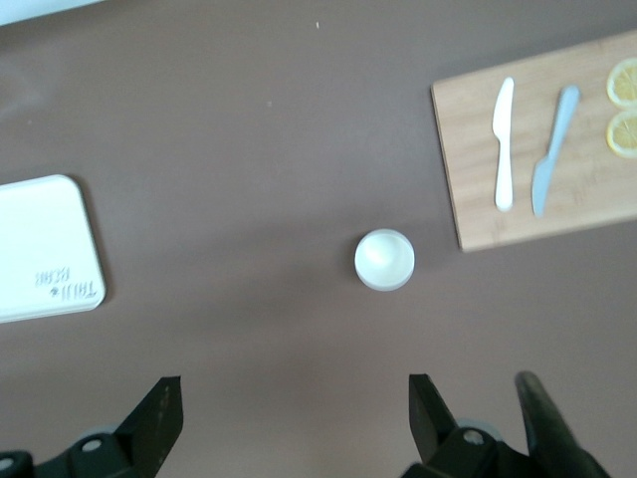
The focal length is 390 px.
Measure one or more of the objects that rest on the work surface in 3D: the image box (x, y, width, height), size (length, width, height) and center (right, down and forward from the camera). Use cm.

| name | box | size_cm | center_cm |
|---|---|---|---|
| small white bowl | [354, 229, 61, 63] | [7.9, 7.7, 7.3] | [9.1, 2.4, 54.6] |

